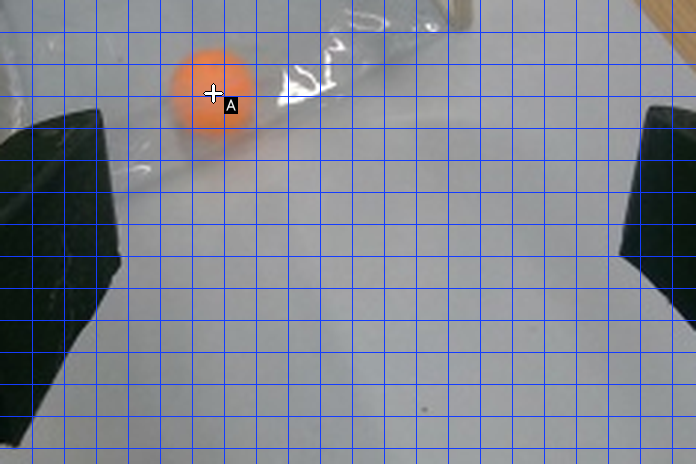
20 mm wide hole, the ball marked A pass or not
No.
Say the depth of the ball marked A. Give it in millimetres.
324 mm.
